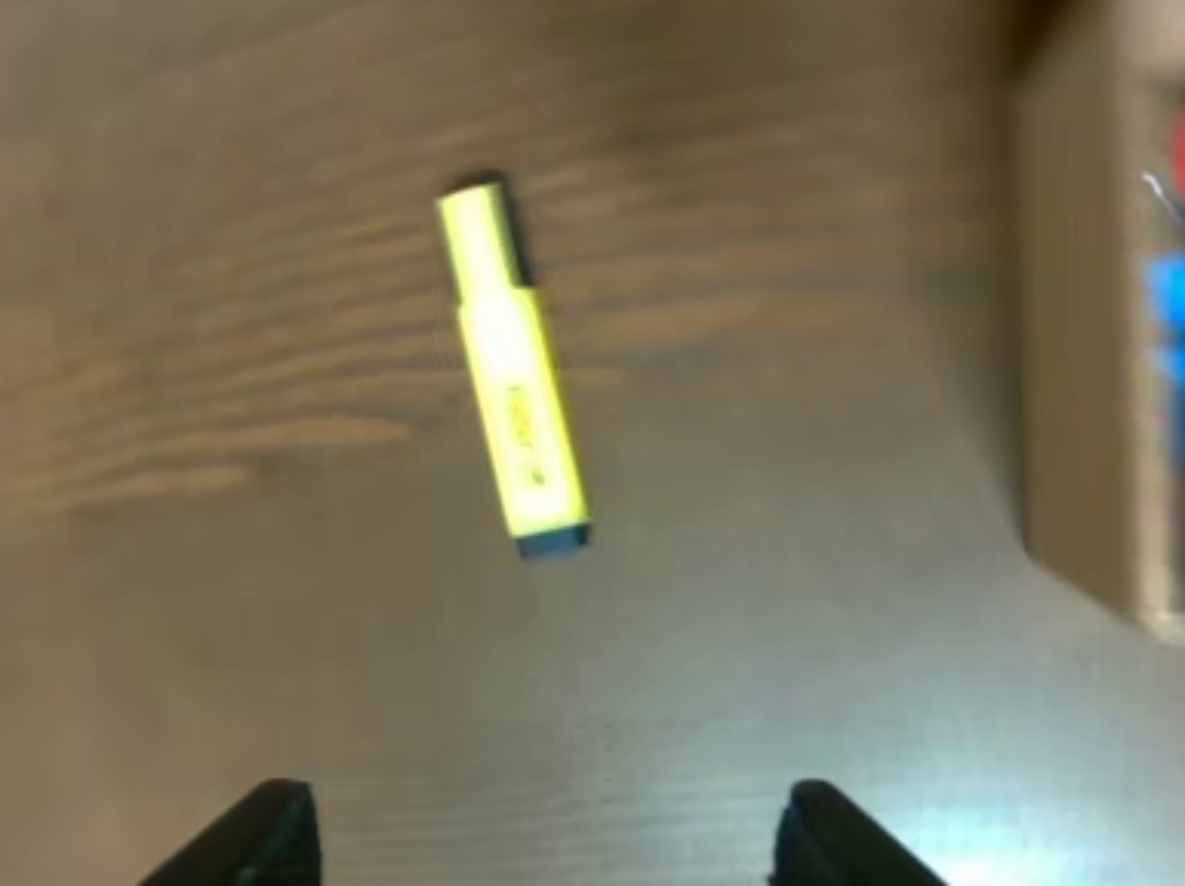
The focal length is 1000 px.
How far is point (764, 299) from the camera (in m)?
0.305
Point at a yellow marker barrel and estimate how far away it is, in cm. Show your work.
Location: (512, 370)
Opposite edges: (467, 185), (556, 553)
Apparent size = √((556 − 467)² + (553 − 185)²) = 379 px
Actual size ≈ 11.7 cm
Distance = focal length × actual size ÷ apparent size = 1000 × 11.7 ÷ 379 = 30.9 cm
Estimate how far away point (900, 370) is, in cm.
29.7
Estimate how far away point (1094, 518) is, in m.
0.234
